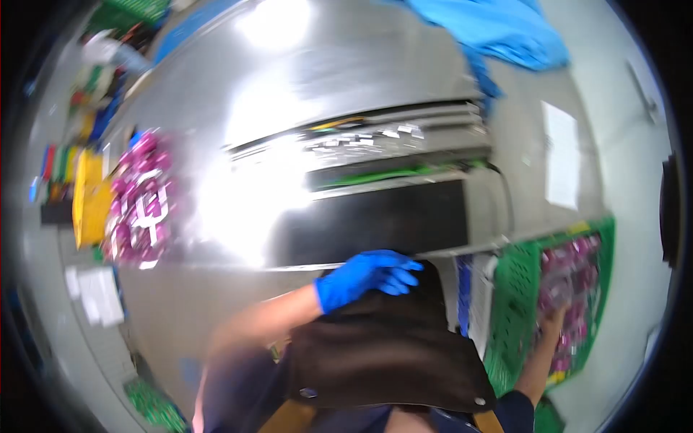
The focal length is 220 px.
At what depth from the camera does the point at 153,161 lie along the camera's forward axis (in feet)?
1.936

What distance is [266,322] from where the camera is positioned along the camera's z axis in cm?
29.5

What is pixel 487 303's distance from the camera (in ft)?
2.135

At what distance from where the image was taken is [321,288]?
12.28 inches

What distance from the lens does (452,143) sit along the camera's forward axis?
1.010 ft

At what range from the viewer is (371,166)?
356 millimetres

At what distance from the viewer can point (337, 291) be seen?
0.314 m

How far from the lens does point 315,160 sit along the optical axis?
1.217 feet

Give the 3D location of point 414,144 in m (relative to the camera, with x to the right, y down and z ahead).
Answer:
(0.118, -0.104, 0.321)

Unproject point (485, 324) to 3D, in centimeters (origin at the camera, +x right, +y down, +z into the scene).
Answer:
(57.8, 44.7, 65.2)

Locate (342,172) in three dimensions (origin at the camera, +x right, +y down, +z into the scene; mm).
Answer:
(5, -65, 374)

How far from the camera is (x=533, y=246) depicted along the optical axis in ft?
1.201
